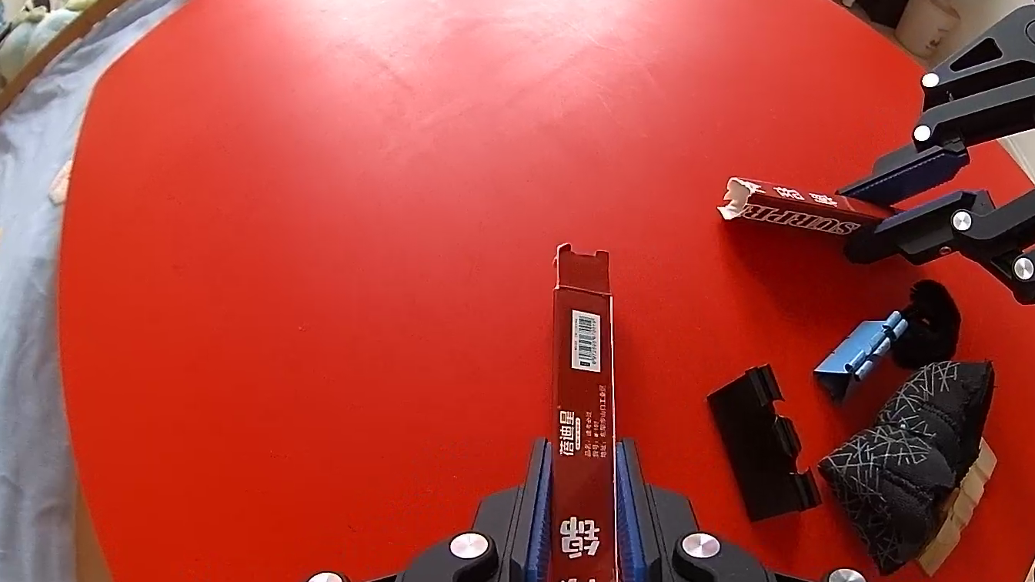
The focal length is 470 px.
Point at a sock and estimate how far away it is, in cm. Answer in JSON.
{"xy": [903, 473], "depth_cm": 10.0}
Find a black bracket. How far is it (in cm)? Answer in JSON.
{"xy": [764, 450], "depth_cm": 11.5}
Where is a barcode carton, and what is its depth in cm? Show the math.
Pixel: (583, 389)
Opposite edges: (553, 421), (614, 421)
Apparent size = 614 - 553 = 61 px
True size ≈ 1.6 cm
Depth = focal length · true size / apparent size = 470 · 1.6 / 61 = 12.3 cm
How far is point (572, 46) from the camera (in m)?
0.20
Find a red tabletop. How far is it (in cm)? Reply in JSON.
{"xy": [348, 204], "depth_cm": 15.7}
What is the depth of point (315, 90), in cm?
18.3
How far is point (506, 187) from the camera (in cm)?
16.2
